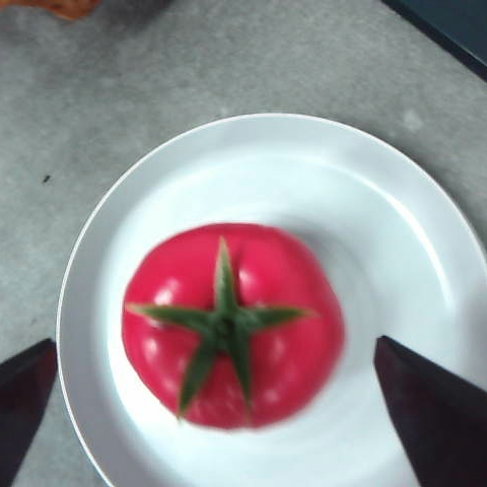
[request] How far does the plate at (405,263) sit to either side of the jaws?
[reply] Right: 8.0 cm.
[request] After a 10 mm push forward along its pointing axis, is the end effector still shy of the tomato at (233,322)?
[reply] Yep.
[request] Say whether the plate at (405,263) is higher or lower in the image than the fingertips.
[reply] Higher.
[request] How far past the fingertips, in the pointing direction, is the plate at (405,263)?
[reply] 7.4 cm.
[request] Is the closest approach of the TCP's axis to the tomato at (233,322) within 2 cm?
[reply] Yep.
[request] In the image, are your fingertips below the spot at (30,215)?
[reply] Yep.
